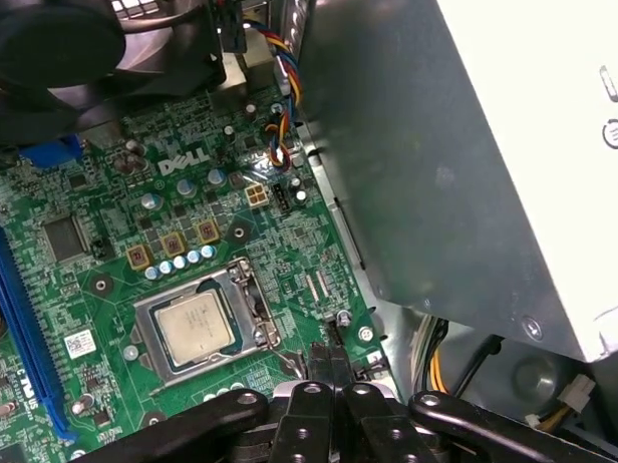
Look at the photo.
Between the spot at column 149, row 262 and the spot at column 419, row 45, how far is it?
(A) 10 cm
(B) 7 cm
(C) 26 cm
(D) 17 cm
D
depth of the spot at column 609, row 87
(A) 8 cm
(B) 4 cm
A
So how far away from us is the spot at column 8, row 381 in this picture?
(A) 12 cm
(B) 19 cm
B
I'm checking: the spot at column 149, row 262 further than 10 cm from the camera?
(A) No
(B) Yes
B
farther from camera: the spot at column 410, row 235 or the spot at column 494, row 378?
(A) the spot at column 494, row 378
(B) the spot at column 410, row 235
A
